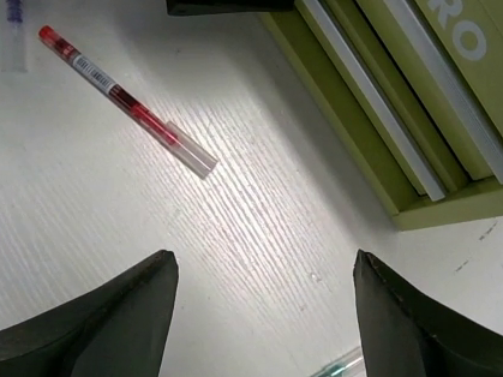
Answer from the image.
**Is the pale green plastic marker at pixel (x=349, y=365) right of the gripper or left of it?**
right

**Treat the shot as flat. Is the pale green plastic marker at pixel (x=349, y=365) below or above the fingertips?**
below

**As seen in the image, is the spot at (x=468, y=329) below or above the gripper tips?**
below

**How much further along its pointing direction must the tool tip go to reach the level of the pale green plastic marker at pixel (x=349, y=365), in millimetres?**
about 42mm

